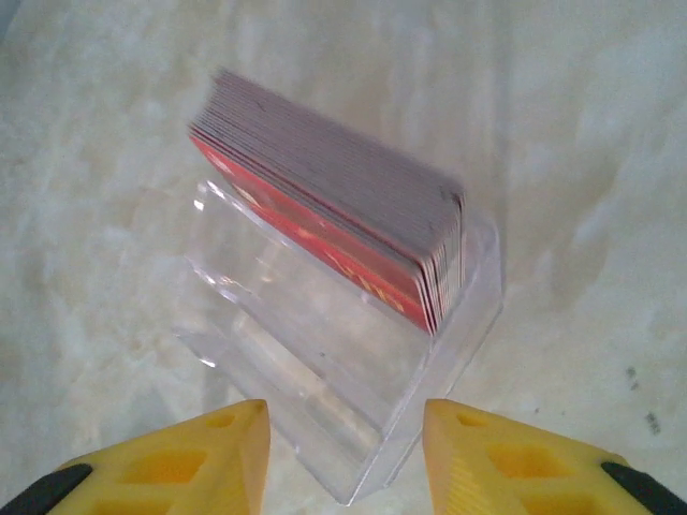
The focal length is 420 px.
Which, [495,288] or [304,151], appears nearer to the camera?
[304,151]

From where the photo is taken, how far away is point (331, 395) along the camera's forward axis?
7.52 inches

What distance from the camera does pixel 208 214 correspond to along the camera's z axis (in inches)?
9.25

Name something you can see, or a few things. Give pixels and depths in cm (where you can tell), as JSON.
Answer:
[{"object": "credit cards", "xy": [322, 204], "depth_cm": 10.1}, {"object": "clear case", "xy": [311, 354]}]

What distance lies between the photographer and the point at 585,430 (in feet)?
0.460

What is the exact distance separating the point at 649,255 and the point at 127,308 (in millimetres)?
275

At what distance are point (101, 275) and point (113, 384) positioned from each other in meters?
0.074

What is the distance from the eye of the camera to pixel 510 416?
6.00 inches

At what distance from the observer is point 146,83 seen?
0.269 meters

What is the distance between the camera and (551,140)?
14.9 centimetres

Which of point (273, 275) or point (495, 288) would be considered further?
point (273, 275)

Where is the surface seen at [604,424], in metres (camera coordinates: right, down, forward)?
(0.086, 0.053, 0.137)

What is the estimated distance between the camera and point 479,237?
0.161 meters

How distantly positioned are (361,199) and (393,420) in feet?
0.369

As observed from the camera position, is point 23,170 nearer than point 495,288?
No

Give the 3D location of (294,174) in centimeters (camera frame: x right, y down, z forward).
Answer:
(-1.2, -2.2, 10.6)

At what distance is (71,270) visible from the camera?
1.002 ft

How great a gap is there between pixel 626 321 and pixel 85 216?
0.325 m
